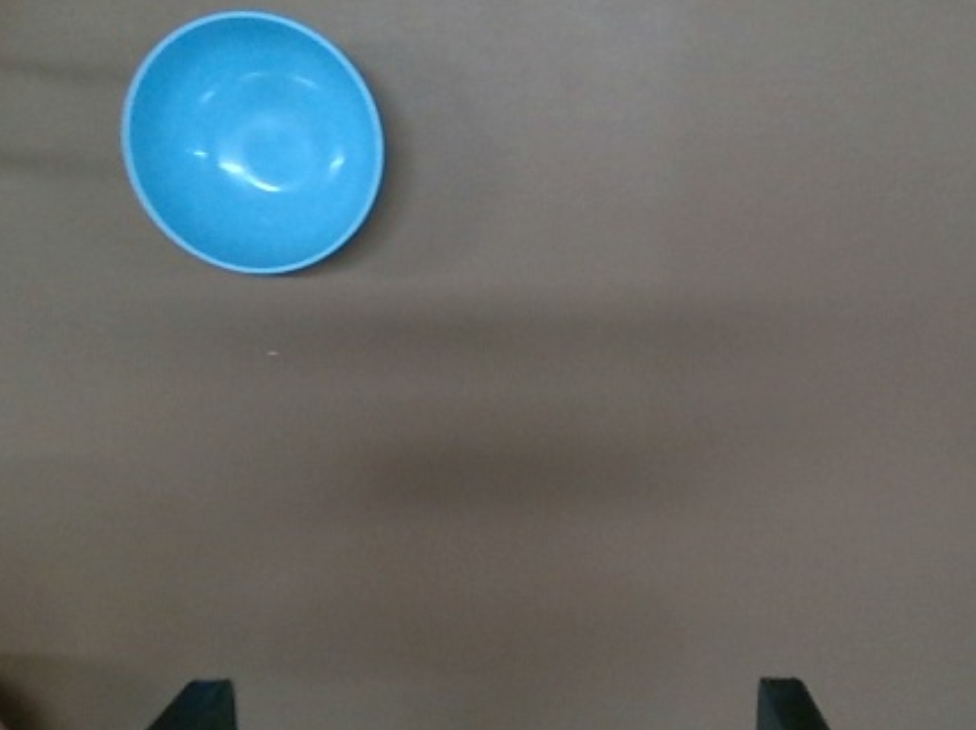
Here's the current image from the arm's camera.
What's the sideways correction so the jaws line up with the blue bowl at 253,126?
160 millimeters to the left
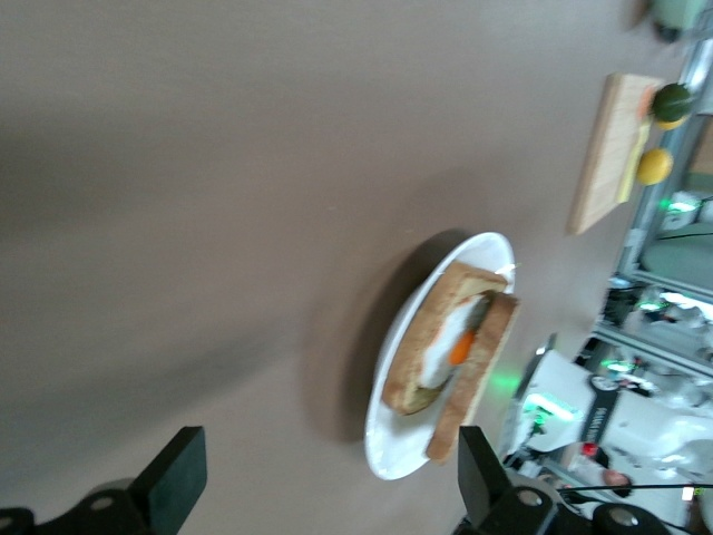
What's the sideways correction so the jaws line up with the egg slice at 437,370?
72 millimeters to the right
